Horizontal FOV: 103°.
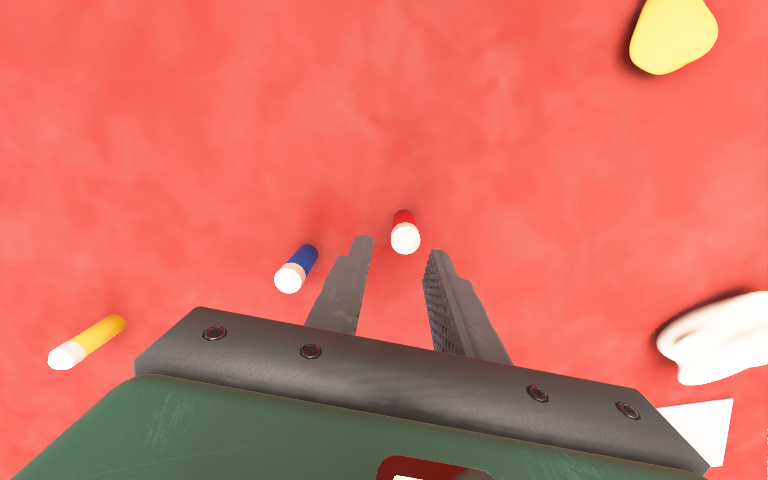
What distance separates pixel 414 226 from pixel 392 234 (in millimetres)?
17

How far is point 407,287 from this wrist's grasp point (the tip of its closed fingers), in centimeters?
8.3

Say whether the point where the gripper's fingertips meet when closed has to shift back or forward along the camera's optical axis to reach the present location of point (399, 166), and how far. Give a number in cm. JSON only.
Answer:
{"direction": "forward", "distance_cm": 4.5}

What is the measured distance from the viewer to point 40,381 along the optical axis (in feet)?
1.03

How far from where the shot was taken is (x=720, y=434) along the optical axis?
29.8cm

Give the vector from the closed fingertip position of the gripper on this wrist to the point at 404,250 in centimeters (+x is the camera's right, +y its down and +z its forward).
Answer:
(0.4, -0.6, 0.8)

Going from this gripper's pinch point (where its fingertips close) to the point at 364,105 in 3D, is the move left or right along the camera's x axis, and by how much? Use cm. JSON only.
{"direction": "left", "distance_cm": 2.3}

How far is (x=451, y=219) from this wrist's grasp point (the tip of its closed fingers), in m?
0.08

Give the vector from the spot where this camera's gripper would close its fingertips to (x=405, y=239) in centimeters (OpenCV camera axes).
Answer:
(0.5, -1.3, 0.6)

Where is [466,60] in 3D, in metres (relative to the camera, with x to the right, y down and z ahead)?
(0.056, -0.121, 0.206)

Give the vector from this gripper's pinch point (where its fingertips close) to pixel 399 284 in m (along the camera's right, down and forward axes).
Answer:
(0.004, 0.026, 0.077)

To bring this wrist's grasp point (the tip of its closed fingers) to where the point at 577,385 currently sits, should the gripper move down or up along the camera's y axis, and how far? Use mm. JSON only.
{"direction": "down", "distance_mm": 22}

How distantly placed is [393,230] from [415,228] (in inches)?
0.57

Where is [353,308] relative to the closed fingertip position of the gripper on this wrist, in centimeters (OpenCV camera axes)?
(-1.9, 1.1, -8.0)

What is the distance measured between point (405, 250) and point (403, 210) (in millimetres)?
53

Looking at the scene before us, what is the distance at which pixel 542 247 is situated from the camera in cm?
24.7

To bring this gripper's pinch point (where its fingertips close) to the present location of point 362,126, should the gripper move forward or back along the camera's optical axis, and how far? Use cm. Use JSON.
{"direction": "forward", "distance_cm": 3.7}

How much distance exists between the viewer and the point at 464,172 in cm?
23.0

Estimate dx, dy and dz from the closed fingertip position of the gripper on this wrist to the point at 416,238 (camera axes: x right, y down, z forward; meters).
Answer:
(0.012, -0.014, 0.008)

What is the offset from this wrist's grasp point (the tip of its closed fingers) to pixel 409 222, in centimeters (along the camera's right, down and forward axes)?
(0.8, -2.4, 2.1)
